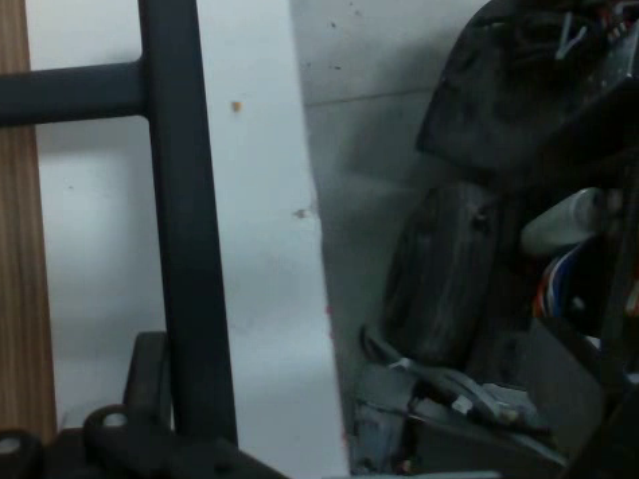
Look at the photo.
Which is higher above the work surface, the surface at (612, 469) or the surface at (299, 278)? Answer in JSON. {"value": "surface at (612, 469)"}
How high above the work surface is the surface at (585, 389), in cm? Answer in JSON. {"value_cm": 9.7}
